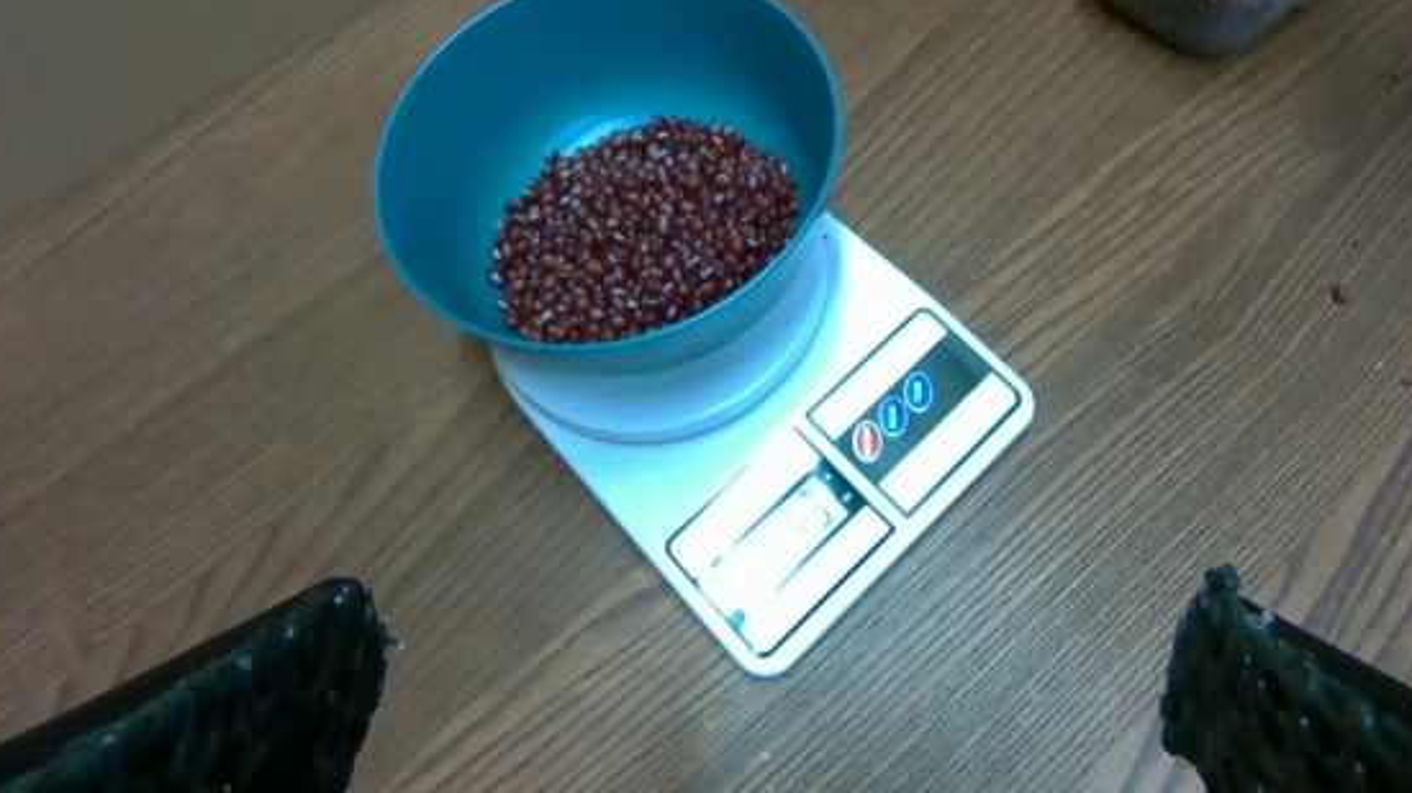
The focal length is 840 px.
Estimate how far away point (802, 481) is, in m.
0.32
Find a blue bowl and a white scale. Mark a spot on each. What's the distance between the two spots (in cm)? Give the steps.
Blue bowl: at (622, 44), depth ≈ 35.2 cm
White scale: at (776, 458), depth ≈ 32.0 cm
Gap across the image ≈ 18.2 cm
Depth gap = 35.2 - 32.0 = 3.2 cm
Total distance = √(gap across the image² + depth gap²) = √(18.2² + 3.2²) = 18.5 cm
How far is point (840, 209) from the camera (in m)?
0.39
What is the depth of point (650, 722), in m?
0.30
